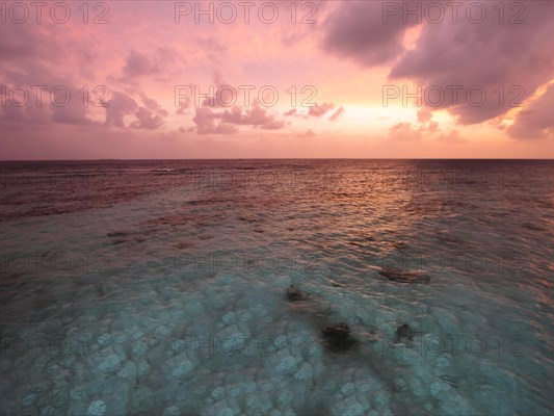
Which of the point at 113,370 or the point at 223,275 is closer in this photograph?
the point at 113,370

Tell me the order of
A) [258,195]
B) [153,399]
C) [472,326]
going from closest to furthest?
[153,399]
[472,326]
[258,195]

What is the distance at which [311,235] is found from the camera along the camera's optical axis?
17862 millimetres

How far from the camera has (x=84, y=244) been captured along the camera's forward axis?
15526mm

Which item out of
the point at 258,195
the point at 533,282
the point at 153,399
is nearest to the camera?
the point at 153,399

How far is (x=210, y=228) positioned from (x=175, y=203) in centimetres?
1166

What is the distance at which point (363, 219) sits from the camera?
73.3 feet

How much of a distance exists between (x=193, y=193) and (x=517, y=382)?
35291 mm

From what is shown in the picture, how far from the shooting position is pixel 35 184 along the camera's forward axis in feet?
154

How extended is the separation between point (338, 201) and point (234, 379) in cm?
2706

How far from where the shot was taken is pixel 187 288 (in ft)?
35.4

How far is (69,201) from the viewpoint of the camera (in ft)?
97.9

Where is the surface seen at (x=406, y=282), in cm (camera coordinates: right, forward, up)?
(522, 1131, -299)

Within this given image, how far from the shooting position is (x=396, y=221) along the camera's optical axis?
22048mm

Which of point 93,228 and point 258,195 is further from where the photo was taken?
point 258,195

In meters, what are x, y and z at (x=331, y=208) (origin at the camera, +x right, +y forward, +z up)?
(5.21, 27.17, -0.07)

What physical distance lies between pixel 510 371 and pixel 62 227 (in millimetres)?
23780

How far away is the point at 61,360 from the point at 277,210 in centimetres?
1990

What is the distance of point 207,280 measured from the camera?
1151 centimetres

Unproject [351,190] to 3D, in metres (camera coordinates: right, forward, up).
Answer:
(11.36, 42.77, 2.57)

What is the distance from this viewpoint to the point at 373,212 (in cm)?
2544

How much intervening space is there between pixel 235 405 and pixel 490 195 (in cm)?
4361

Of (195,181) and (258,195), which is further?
(195,181)
